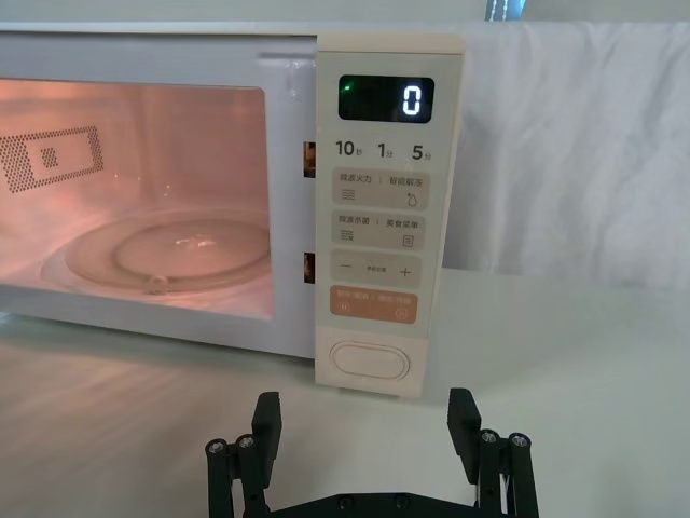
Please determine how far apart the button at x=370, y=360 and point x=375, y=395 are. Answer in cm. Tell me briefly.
Straight-line distance, the button at x=370, y=360 to point x=375, y=395: 4.5 centimeters.
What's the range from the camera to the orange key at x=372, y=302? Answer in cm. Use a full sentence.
The distance from the camera to the orange key at x=372, y=302 is 28.5 centimeters.
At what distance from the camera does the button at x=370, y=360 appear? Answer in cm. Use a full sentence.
From where the picture was taken, the button at x=370, y=360 is about 30.4 centimeters away.
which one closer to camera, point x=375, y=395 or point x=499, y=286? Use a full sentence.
Weighing point x=375, y=395 against point x=499, y=286 for camera distance, the nearer is point x=375, y=395.
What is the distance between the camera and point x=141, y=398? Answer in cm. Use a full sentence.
The depth of point x=141, y=398 is 32.0 centimeters.
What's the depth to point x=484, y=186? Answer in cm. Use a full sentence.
The picture puts point x=484, y=186 at a depth of 59.5 centimeters.
